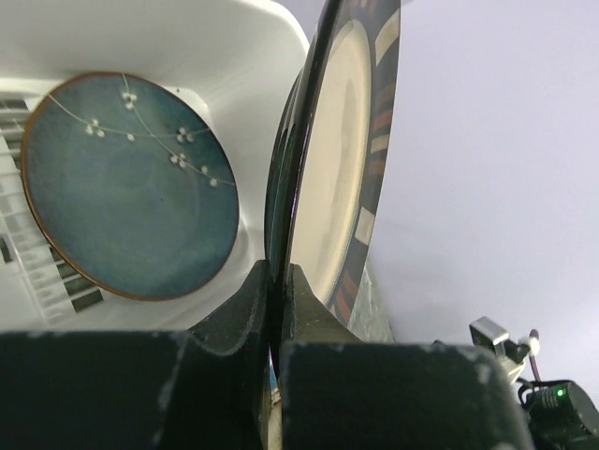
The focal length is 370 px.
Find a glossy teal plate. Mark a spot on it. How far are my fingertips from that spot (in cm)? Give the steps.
Where the fingertips would meet: at (283, 271), depth ≈ 14.9 cm
Glossy teal plate: at (129, 182), depth ≈ 33.3 cm
Forward = object depth - fingertip depth = 33.3 - 14.9 = 18.4 cm
Right of the fingertips ≈ -14.8 cm
Down from the fingertips ≈ -5.9 cm
Straight-line distance = sqrt(forward^2 + right^2 + down^2) = sqrt(18.4^2 + (-14.8)^2 + (-5.9)^2) = 24.3 cm
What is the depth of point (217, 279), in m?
0.412
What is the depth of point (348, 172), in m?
0.239
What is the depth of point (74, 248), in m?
0.271
